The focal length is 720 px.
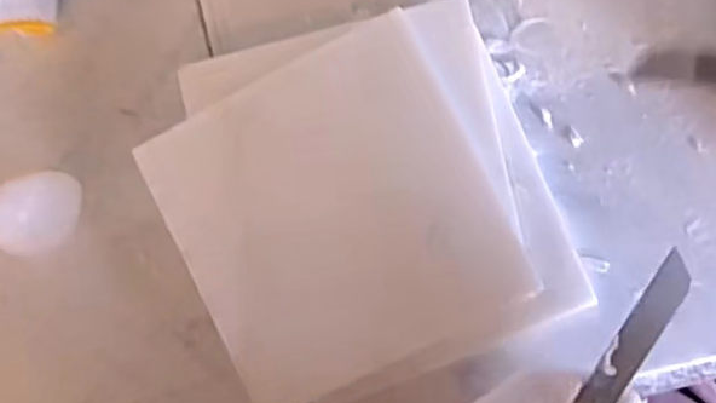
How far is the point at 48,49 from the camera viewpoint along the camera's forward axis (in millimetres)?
402

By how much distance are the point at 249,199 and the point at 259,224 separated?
0.045 feet

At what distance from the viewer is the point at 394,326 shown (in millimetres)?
361

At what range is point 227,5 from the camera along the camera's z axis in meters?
0.394

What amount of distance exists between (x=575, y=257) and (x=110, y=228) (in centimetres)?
24.8

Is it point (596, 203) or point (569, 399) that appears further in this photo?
point (596, 203)

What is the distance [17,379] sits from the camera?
40.3cm

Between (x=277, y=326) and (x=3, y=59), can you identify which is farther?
(x=3, y=59)

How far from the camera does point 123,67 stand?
0.397 m

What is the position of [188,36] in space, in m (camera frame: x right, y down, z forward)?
(-0.093, -0.090, 0.397)

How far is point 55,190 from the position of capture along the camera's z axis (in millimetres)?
375

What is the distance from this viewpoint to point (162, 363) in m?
0.393

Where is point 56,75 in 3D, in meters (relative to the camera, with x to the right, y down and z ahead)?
(-0.168, -0.070, 0.403)

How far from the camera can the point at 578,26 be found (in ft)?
1.209

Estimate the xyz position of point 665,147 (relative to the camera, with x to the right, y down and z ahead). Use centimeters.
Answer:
(15.6, -2.8, 36.2)

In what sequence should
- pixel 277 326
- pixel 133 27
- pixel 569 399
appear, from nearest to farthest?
pixel 569 399 < pixel 277 326 < pixel 133 27

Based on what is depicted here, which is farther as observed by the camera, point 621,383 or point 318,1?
point 318,1

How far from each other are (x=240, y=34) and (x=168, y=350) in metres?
0.177

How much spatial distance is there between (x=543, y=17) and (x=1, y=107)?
30.2 cm

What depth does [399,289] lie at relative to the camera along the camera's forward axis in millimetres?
362

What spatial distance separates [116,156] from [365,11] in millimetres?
157

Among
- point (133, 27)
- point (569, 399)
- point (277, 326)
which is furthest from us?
point (133, 27)

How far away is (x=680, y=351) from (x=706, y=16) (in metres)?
0.169
